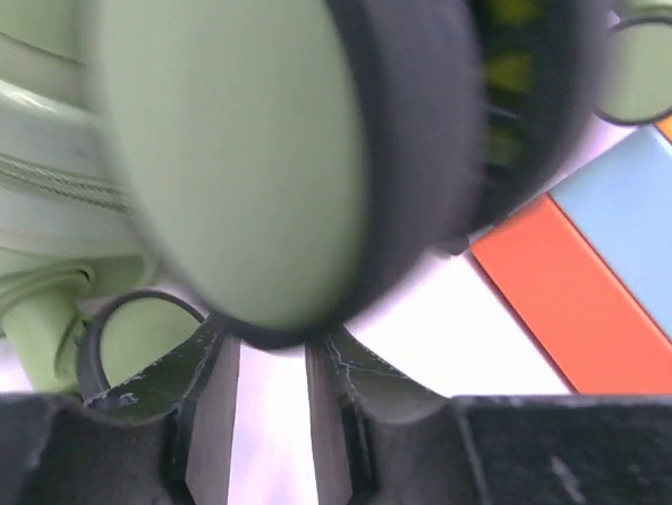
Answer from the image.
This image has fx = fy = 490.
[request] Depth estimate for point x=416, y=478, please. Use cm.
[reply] 4.6 centimeters
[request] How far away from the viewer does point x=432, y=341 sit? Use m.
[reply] 0.332 meters
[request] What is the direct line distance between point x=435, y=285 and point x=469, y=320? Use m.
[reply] 0.035 meters
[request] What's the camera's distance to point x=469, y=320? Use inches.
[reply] 14.6 inches
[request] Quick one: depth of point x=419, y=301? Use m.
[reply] 0.348 meters
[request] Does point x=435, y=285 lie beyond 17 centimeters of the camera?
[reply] yes
